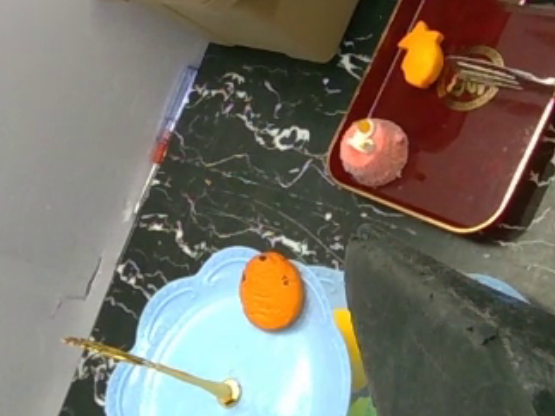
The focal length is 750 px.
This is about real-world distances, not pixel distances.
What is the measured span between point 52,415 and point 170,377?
0.490 metres

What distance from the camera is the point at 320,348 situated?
0.385 metres

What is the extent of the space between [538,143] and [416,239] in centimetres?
11.3

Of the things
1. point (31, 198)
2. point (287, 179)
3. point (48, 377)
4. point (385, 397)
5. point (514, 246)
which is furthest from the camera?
point (48, 377)

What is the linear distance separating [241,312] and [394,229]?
23.2 cm

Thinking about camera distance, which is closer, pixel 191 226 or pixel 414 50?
pixel 414 50

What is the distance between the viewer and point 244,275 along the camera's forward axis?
0.421 meters

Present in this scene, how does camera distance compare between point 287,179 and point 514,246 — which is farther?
point 287,179

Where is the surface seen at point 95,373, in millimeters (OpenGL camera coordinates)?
(-199, -181, -805)

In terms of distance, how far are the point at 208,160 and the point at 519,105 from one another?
32.8 centimetres

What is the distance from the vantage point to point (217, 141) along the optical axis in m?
0.794

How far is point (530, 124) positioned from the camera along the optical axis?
57.2 centimetres

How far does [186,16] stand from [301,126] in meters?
0.156

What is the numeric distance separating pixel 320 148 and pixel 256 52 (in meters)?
0.160

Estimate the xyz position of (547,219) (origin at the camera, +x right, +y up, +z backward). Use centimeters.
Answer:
(18.0, -0.6, -54.8)

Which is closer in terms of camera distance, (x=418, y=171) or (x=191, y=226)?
(x=418, y=171)

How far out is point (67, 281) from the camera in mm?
828

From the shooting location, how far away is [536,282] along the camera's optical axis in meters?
0.540

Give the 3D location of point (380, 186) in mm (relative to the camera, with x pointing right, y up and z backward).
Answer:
(82, 19, -637)

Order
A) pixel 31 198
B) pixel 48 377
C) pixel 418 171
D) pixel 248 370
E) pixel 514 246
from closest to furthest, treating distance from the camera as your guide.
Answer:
pixel 248 370 < pixel 514 246 < pixel 418 171 < pixel 31 198 < pixel 48 377

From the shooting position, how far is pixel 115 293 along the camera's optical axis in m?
0.826

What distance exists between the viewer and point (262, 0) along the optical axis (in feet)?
2.030

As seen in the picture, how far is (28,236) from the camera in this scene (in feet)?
2.568
